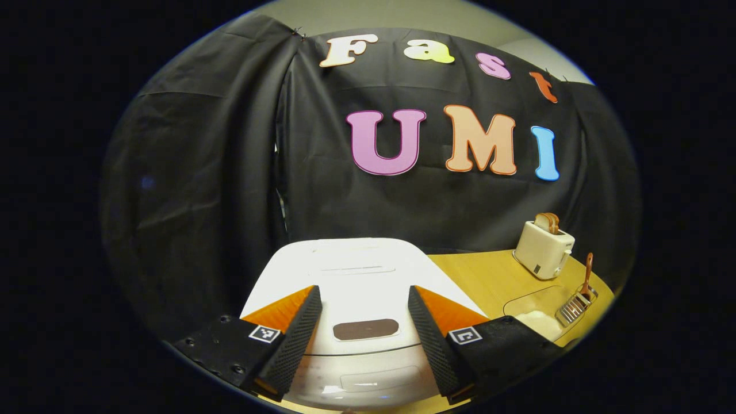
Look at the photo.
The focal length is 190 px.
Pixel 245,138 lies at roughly 48 cm from the camera.
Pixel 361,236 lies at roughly 71 cm from the camera.
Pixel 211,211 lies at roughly 37 cm from the camera.
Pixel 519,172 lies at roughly 54 cm from the camera.
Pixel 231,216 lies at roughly 46 cm from the camera.
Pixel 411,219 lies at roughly 69 cm from the camera.
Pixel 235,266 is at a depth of 46 cm.
